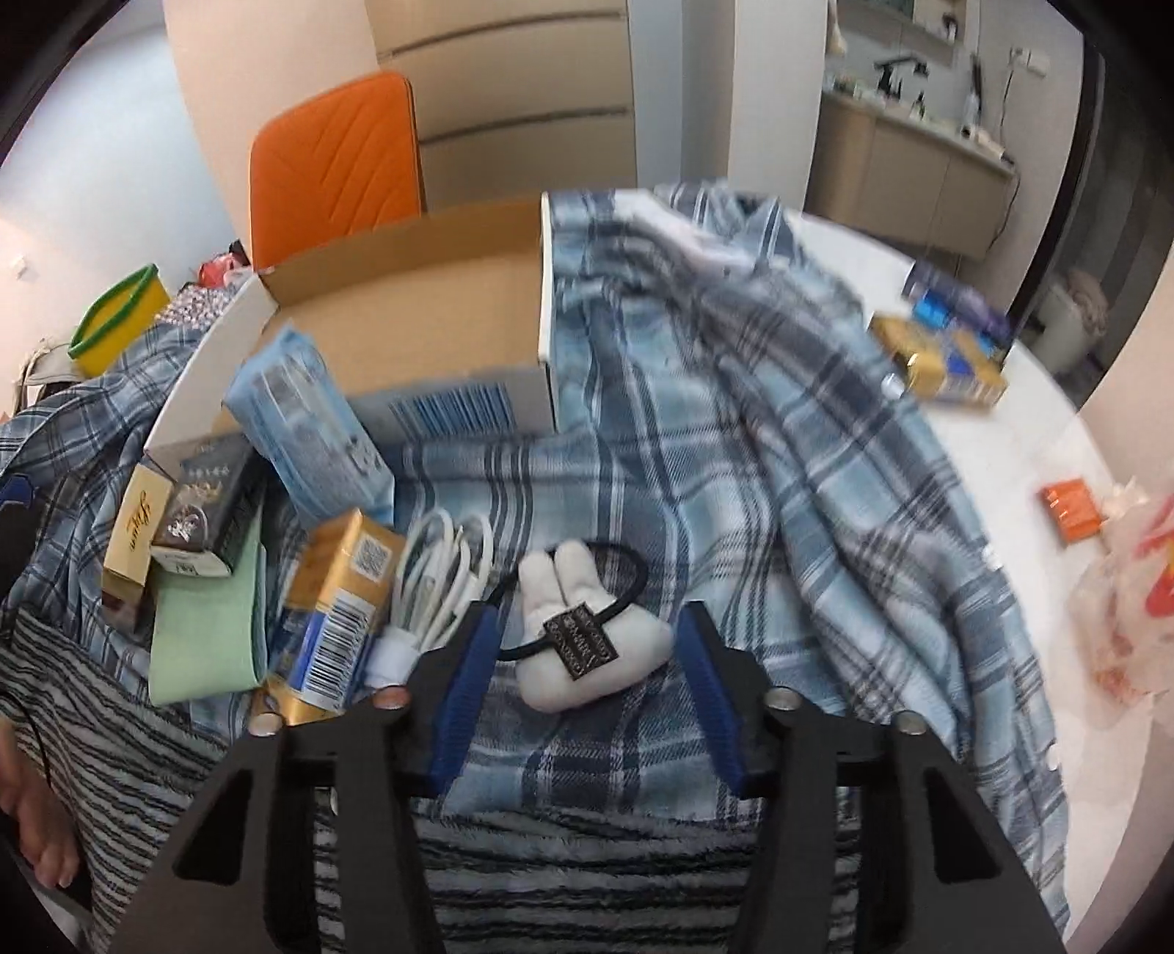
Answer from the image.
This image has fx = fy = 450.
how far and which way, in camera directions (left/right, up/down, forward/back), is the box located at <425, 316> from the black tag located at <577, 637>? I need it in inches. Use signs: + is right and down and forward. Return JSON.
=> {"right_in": -3.8, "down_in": -5.8, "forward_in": 5.2}
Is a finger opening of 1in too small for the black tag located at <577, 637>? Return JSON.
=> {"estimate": false}
